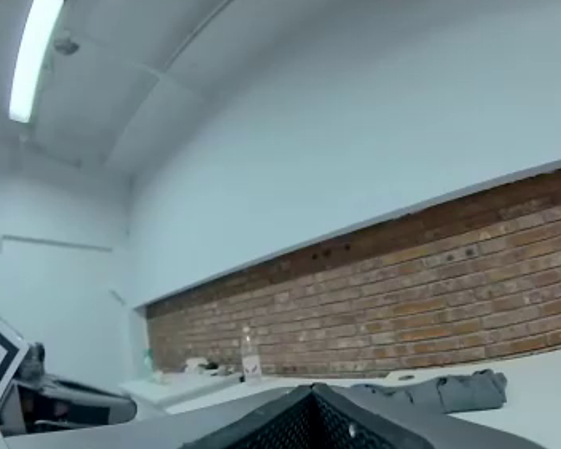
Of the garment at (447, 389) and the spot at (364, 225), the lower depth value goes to the garment at (447, 389).
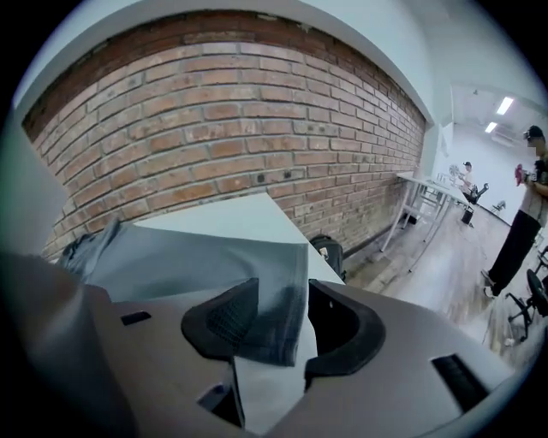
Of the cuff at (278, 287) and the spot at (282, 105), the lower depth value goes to the cuff at (278, 287).
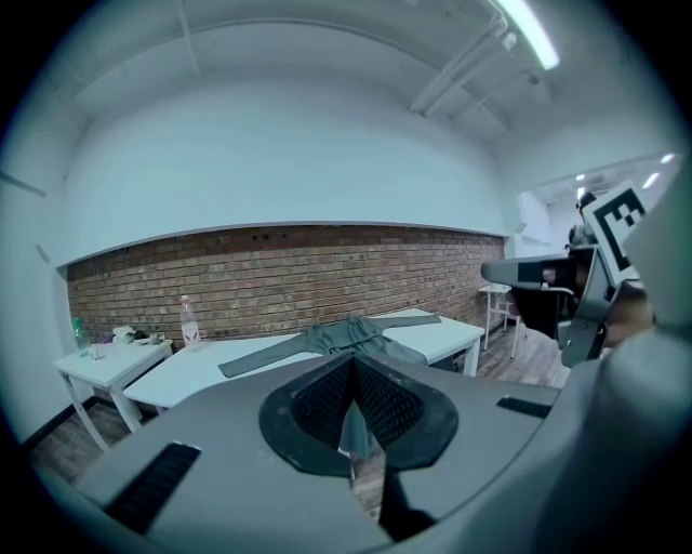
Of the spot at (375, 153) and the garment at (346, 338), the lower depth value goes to the garment at (346, 338).
